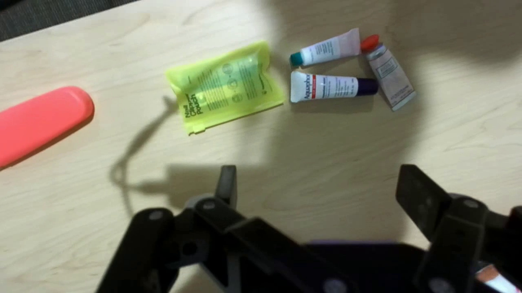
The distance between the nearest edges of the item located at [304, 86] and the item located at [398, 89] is 2 cm.
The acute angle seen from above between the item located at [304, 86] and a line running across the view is 0 degrees.
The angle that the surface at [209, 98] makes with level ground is 9 degrees.
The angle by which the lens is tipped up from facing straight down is 17 degrees.
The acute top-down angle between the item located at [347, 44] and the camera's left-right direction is 20 degrees.
